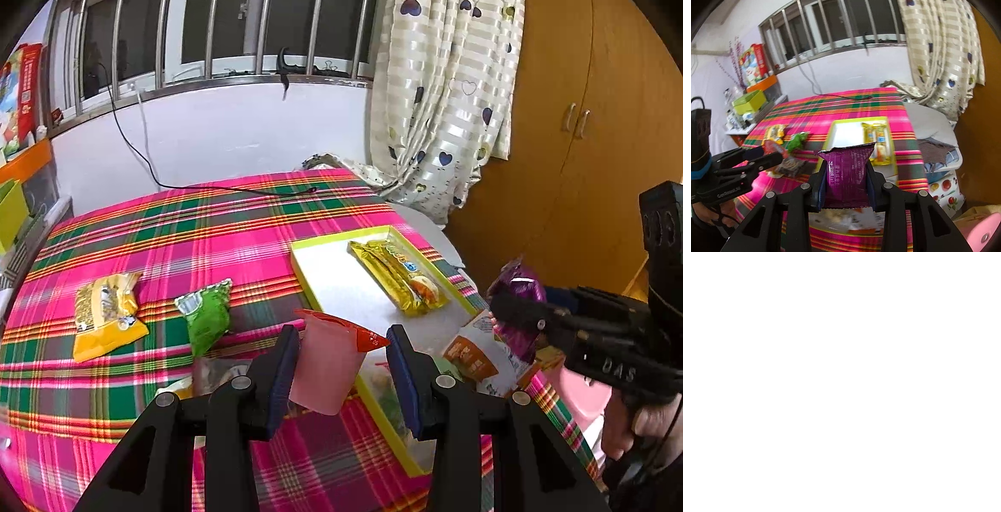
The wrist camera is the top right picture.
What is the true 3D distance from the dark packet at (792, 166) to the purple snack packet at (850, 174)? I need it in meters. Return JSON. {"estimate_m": 0.217}
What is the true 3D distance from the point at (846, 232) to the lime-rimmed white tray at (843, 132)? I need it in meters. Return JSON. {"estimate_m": 0.263}
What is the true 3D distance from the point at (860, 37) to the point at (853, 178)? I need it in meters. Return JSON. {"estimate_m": 0.823}
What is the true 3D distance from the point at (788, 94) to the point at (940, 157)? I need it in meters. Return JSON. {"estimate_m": 1.172}
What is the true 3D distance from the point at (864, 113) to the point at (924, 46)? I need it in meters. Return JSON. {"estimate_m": 0.521}
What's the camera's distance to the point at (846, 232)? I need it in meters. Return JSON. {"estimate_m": 0.135}
